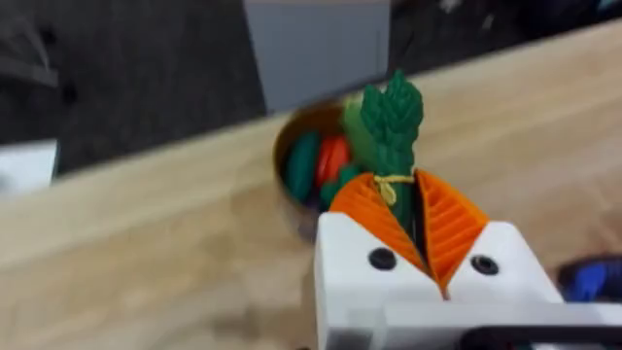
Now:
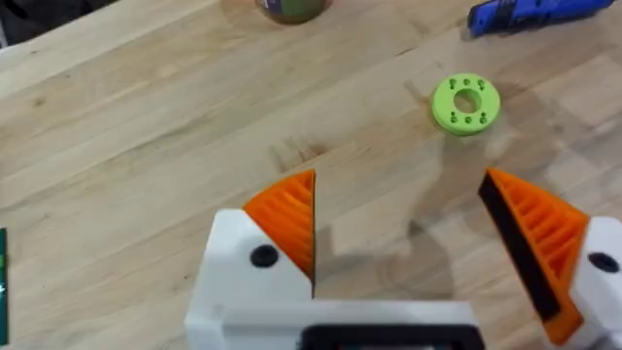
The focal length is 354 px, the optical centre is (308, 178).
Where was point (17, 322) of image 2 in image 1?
out of view
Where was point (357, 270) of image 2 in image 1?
out of view
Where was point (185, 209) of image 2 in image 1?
out of view
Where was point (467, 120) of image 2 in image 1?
out of view
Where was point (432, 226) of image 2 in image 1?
out of view
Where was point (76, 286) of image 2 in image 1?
out of view
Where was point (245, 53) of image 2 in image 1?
[261, 264]
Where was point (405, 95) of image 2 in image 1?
out of view
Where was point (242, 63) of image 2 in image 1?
[255, 280]
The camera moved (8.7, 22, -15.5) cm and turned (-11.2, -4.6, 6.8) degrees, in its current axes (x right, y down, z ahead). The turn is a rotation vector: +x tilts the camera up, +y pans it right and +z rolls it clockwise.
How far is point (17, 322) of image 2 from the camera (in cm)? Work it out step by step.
Match in image 1: out of view, so can't triangulate
Depth by eye: about 47.8 cm
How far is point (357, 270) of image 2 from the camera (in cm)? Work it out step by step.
Match in image 1: out of view, so can't triangulate
Depth by eye: about 46.5 cm
